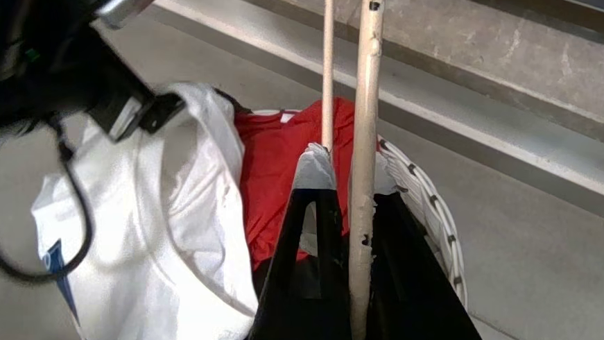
> What's the distance from my viewpoint to the spot at pixel <496, 276>?
707 millimeters
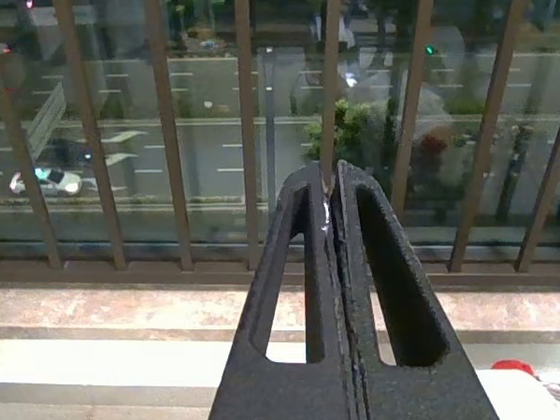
> What's the distance from my viewpoint to the spot at pixel <149, 35>?
884 millimeters
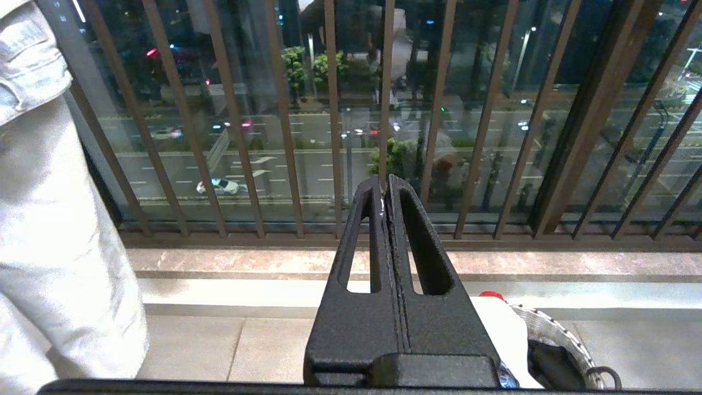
> What's the distance from my viewpoint to the spot at pixel <640, 241>?
1121 millimeters
